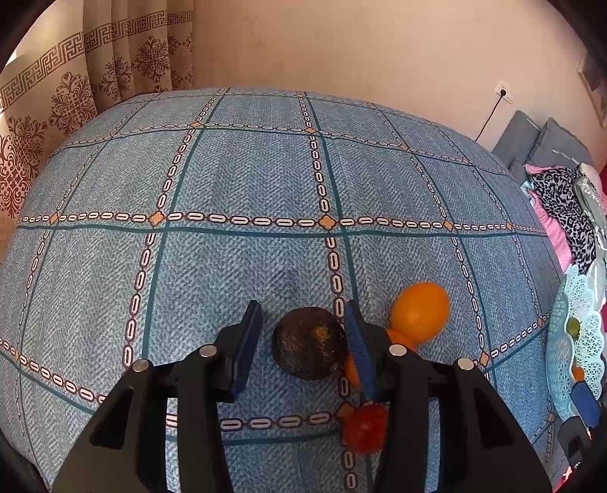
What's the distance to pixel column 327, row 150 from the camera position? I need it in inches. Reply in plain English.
The z-distance from the camera to pixel column 327, row 150 is 8.6 in.
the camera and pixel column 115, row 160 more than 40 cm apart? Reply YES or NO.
NO.
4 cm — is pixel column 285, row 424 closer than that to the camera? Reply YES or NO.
NO.
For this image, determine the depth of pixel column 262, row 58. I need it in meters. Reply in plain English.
Looking through the camera, pixel column 262, row 58 is about 0.684 m away.
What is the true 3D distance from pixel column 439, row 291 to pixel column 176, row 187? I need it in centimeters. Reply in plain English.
The real-world distance between pixel column 439, row 291 and pixel column 176, row 187 is approximately 19.9 cm.
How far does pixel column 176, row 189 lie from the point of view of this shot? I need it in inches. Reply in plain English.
The camera is separated from pixel column 176, row 189 by 6.2 in.
